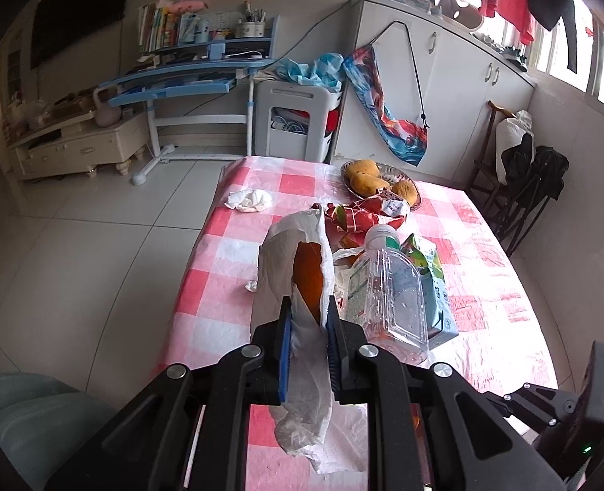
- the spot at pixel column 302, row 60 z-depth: 1045 millimeters
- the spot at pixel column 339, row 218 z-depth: 290 millimeters
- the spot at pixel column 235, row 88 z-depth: 1119 millimeters
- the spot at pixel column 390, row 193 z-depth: 344 millimeters
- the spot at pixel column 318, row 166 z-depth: 445 millimeters
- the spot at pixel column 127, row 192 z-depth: 1017 millimeters
